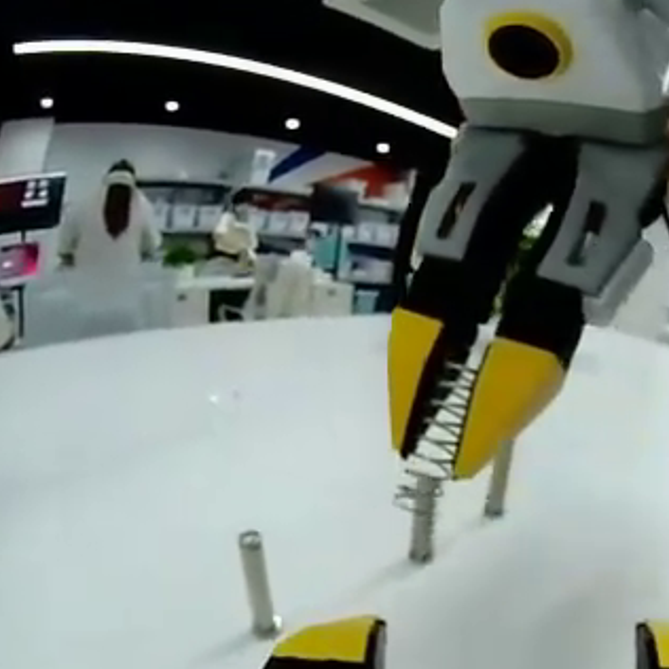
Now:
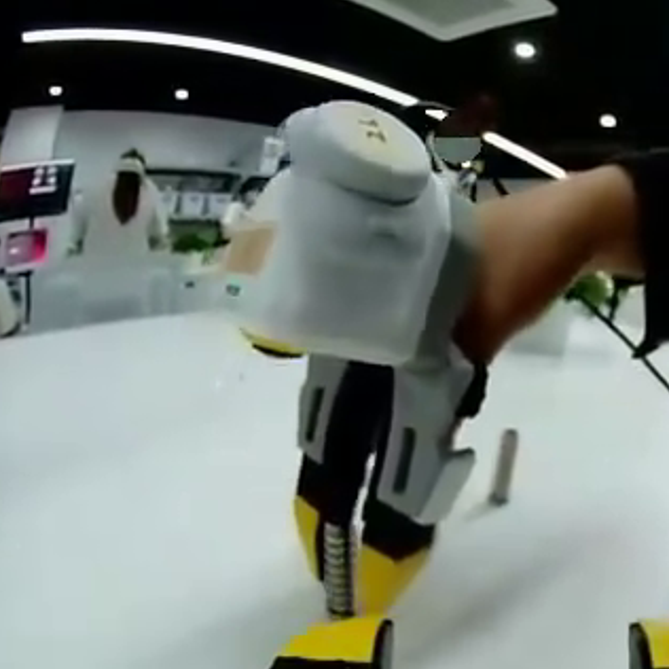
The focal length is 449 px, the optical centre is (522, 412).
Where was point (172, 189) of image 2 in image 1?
[163, 201]
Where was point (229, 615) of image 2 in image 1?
[235, 629]
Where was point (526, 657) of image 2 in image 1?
[529, 664]
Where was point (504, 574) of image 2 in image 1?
[506, 583]
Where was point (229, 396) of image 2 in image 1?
[227, 411]
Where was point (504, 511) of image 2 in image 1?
[501, 522]
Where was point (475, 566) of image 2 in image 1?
[471, 573]
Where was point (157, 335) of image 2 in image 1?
[153, 350]
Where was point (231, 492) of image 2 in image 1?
[233, 507]
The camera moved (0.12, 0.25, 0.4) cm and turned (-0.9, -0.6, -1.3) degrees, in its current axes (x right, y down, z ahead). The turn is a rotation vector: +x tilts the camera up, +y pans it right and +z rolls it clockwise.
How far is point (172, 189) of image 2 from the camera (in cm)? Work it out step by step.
In image 1: (163, 201)
Lens distortion: too large to triangulate
Depth by eye ≈ 317.9 cm
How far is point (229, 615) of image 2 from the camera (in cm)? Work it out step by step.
In image 1: (235, 629)
Lens distortion: too large to triangulate
Depth by eye ≈ 17.3 cm
